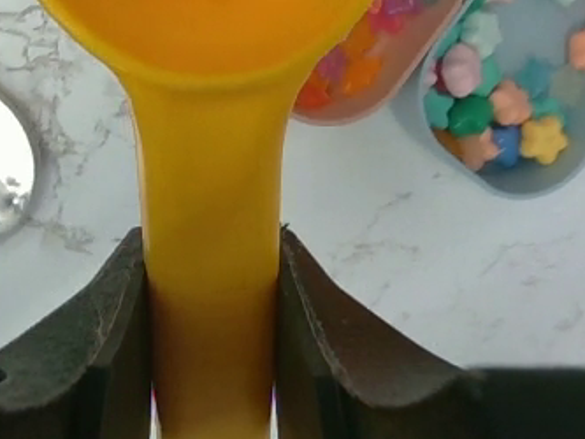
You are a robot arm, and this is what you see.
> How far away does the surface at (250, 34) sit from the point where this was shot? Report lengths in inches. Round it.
I'd say 3 inches.
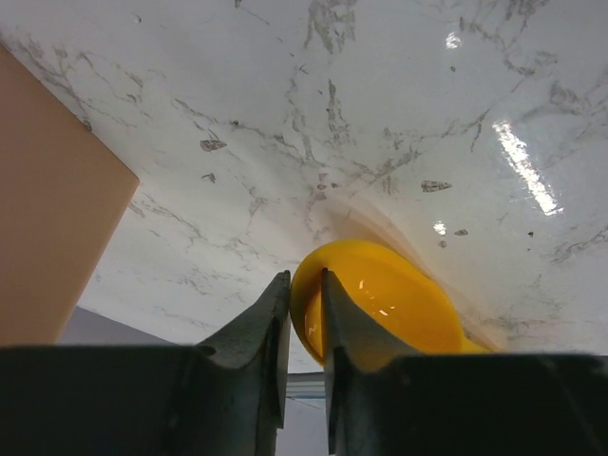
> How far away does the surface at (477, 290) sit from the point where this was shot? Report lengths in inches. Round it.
I'd say 8 inches.
